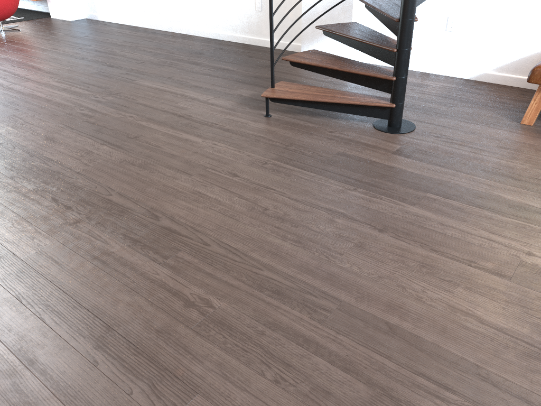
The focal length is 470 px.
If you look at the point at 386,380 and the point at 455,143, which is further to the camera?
the point at 455,143

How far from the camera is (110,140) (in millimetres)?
3316

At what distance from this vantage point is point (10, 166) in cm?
299

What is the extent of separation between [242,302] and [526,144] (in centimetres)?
232

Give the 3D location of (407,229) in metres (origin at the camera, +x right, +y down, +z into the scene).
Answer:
(0.67, 0.13, 2.28)

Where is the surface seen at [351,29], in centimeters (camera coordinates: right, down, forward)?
(64, -137, 370)

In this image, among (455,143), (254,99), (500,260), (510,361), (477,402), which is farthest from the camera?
(254,99)

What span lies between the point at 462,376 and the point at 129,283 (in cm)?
133

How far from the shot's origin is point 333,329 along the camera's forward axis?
174 cm

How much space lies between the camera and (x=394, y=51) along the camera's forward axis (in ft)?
10.3

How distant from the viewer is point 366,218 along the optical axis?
2.38 metres

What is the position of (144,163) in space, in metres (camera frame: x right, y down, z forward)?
(-0.80, -0.25, 2.99)

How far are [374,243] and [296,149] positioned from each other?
1.12 metres

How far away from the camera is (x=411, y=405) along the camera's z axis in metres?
1.46

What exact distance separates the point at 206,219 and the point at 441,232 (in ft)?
3.81

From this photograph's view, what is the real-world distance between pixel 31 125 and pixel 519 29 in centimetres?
405

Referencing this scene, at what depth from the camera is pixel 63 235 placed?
7.58 feet

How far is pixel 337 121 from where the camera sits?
3525 millimetres

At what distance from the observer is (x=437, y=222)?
233cm

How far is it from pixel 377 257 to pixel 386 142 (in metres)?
1.30

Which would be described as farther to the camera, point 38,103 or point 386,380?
point 38,103

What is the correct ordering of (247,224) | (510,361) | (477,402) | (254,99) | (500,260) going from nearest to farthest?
(477,402) → (510,361) → (500,260) → (247,224) → (254,99)

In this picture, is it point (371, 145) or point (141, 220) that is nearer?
point (141, 220)
